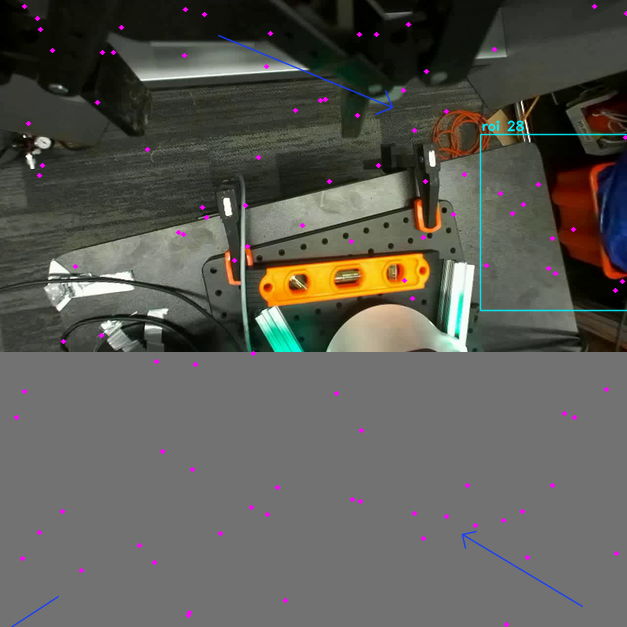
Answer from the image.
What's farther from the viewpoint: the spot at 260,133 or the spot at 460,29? the spot at 260,133
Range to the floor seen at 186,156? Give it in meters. 1.23 meters
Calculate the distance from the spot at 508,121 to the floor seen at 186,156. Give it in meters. 1.27 meters
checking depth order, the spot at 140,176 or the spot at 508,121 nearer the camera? the spot at 140,176
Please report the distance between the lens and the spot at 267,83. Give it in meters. 1.29 meters
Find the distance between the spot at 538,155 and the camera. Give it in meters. 0.48 meters
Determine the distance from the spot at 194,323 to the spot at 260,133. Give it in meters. 0.95 meters
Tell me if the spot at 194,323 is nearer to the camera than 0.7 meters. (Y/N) Y
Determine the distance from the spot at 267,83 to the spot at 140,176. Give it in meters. 0.54 meters
